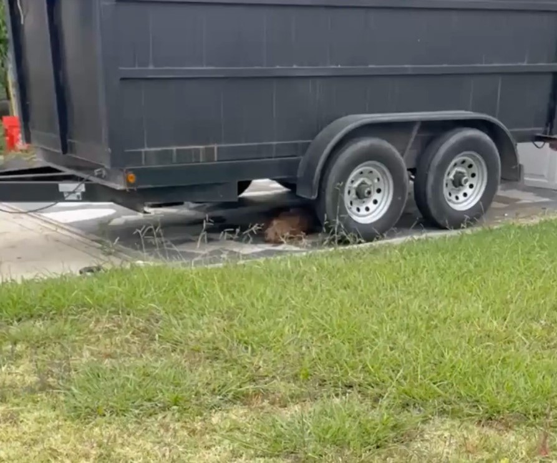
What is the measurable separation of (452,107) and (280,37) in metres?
1.84

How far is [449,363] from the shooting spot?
3635mm

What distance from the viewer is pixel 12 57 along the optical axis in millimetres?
6520

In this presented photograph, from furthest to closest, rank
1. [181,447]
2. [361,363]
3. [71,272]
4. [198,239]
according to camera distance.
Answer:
[198,239], [71,272], [361,363], [181,447]

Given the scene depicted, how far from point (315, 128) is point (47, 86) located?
2102mm

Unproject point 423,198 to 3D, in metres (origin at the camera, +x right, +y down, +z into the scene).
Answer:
(1.25, -0.28, 6.98)

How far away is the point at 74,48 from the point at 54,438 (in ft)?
11.1

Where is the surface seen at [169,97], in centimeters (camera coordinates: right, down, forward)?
(-76, -94, 564)

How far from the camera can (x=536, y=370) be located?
11.7 feet

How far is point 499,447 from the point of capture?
10.1 ft

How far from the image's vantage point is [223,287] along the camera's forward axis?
4.77 metres

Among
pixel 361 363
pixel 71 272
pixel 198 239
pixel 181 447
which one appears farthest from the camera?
pixel 198 239

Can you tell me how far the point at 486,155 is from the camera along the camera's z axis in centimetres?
715

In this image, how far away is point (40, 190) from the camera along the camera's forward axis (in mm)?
5914

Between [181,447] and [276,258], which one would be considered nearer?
[181,447]

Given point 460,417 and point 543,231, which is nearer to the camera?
point 460,417

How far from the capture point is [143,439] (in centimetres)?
315

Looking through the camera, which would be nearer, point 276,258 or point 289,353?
point 289,353

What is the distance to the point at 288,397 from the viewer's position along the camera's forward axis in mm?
3471

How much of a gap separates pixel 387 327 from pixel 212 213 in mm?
3898

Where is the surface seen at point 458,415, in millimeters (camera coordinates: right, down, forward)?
(738, 754, 3307)

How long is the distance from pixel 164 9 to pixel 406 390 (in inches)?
129

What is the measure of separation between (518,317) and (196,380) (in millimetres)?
1809
